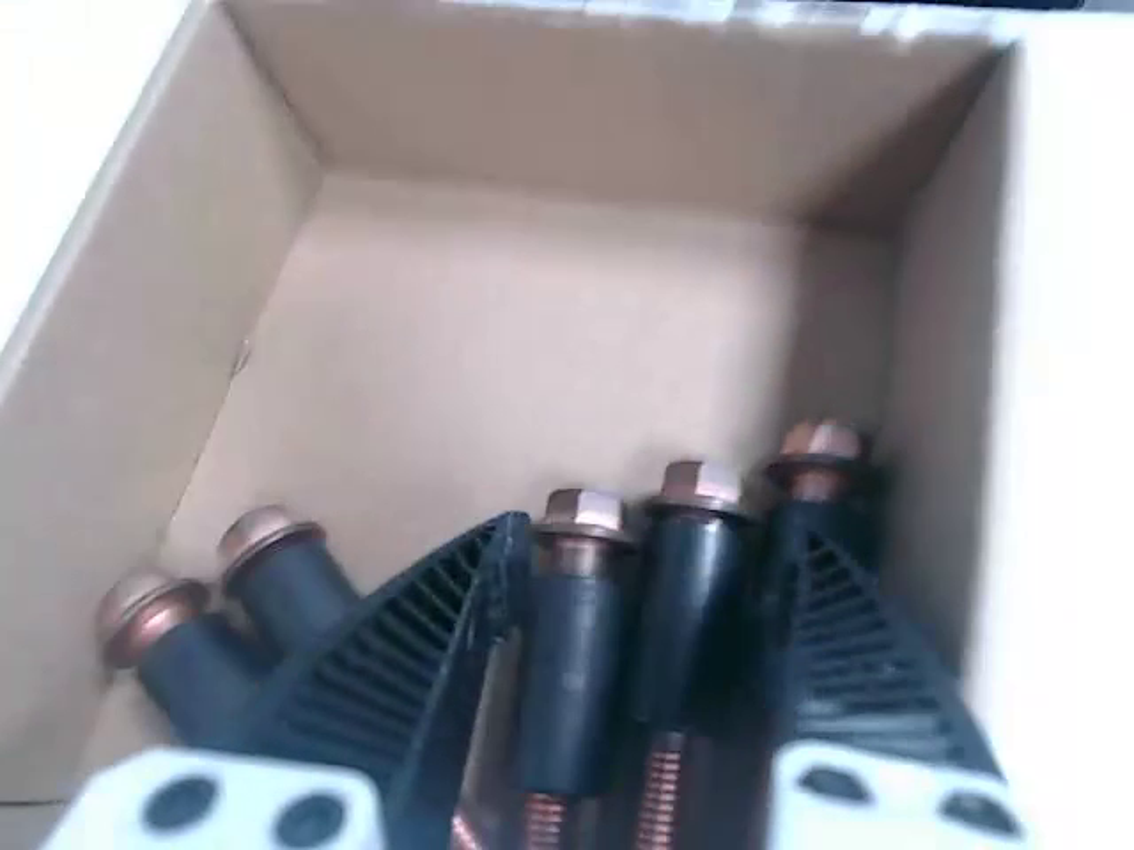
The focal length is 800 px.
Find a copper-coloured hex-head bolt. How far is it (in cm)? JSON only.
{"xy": [147, 602], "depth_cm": 15.5}
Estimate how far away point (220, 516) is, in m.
0.18
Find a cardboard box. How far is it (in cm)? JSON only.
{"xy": [408, 266], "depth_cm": 19.7}
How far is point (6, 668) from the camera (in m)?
0.15
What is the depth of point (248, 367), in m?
0.19
